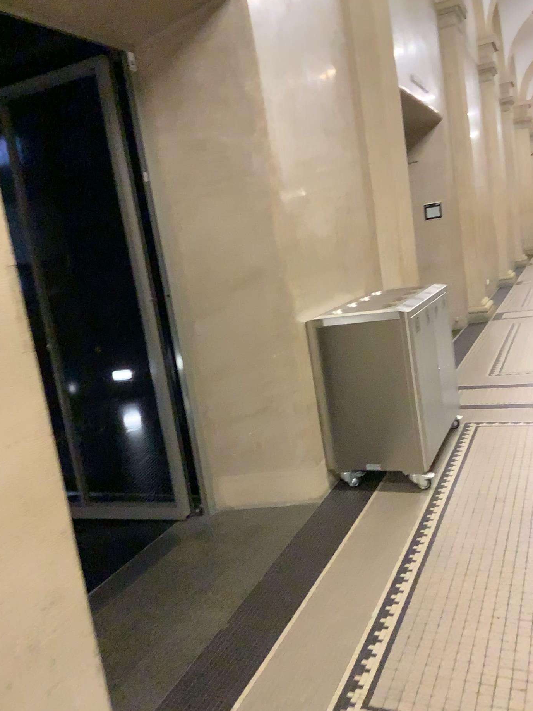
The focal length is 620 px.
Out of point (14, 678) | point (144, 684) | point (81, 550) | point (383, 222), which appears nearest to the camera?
point (14, 678)

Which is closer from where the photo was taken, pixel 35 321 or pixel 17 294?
pixel 17 294

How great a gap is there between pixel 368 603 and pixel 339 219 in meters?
2.55

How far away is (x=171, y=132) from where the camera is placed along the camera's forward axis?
3202 mm

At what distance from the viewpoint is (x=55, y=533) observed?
5.00 feet

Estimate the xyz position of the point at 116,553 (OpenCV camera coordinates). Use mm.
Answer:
(-773, 1017, 3186)

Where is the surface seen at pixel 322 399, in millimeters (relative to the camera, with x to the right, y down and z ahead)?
(312, 247, 3466)

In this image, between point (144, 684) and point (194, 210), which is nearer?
point (144, 684)

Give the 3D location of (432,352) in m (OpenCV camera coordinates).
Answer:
(1.07, -0.02, 3.99)

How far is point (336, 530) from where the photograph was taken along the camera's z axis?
3.09 metres

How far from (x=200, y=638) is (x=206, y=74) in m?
2.61

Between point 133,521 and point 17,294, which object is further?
point 133,521

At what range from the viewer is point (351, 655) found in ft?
7.08

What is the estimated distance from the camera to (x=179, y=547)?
3.17 metres

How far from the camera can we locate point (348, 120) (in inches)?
179

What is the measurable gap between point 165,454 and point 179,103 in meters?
1.89

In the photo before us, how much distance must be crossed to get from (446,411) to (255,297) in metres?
1.79

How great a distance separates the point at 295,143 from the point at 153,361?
1.51 meters

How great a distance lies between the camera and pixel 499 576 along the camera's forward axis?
248cm

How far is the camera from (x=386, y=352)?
3.28 m

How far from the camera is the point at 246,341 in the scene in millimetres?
3354

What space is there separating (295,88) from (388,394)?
1.88 metres

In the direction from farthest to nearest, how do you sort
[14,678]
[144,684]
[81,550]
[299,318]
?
[299,318] → [81,550] → [144,684] → [14,678]
